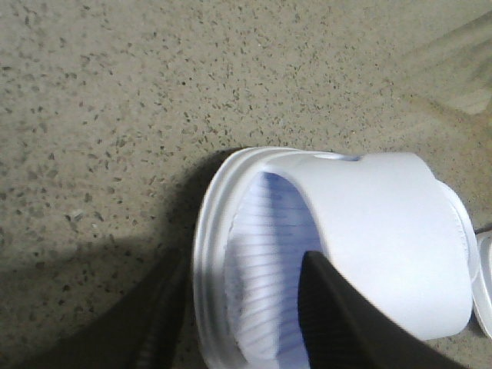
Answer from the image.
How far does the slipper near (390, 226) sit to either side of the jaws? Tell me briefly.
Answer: I'd say 6 cm right.
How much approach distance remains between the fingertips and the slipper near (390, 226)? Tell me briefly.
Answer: 4 cm from the fingertips.
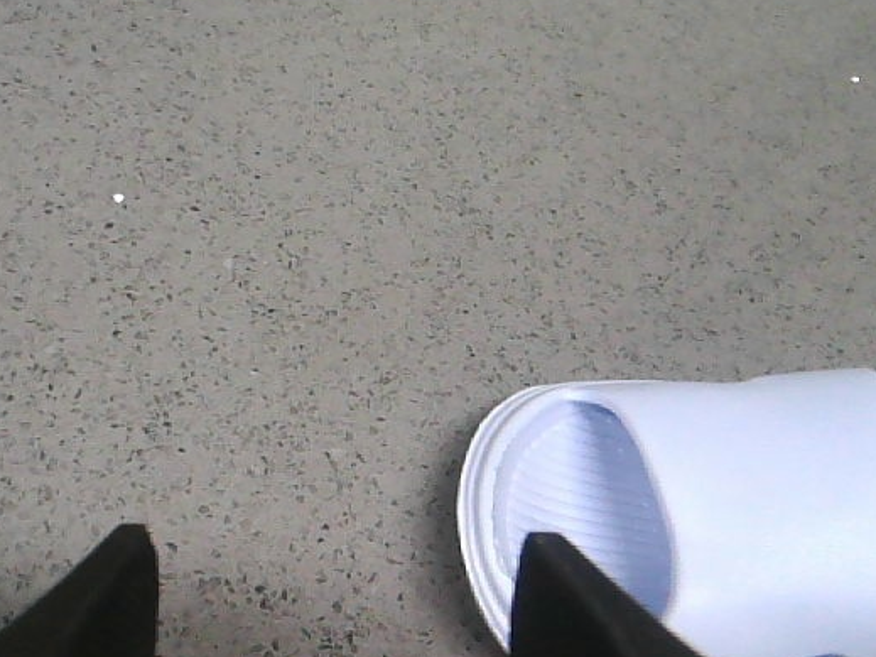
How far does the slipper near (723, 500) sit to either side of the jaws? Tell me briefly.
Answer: I'd say 10 cm right.
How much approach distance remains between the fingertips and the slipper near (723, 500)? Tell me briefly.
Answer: 9 cm from the fingertips.
